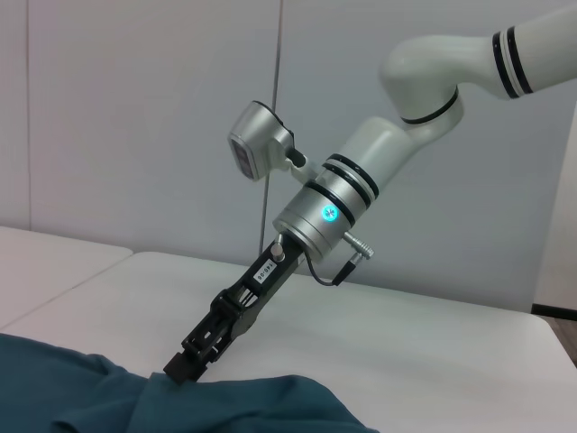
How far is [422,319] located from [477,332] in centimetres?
6.5

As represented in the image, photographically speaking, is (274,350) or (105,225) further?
(105,225)

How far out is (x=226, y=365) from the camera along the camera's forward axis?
0.53 meters

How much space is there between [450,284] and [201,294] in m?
0.35

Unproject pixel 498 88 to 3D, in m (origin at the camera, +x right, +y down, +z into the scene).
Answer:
(0.181, -0.111, 0.465)

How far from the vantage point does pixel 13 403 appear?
1.427ft

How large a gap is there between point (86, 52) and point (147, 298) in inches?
15.38

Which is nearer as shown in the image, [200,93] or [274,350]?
[274,350]

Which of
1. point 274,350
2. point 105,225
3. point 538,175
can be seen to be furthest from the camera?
point 105,225

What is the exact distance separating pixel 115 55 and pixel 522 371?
675 millimetres

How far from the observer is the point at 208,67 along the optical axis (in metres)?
0.78

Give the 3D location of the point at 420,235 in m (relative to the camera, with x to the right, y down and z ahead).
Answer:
(0.195, 0.022, 0.777)

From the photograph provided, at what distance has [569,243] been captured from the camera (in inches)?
97.71

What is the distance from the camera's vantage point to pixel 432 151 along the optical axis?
2.456 ft

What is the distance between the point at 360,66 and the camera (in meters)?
0.74

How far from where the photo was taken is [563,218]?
246.3 cm

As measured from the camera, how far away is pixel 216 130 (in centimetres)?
80.3

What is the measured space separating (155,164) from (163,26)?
7.81 inches

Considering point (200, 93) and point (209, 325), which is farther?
point (200, 93)

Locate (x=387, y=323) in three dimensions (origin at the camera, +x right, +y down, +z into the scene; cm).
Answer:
(12.7, 12.5, 66.6)

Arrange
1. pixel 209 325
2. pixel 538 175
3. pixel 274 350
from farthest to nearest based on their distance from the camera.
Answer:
pixel 538 175, pixel 274 350, pixel 209 325

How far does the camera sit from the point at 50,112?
0.85 metres

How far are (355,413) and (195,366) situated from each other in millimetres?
143
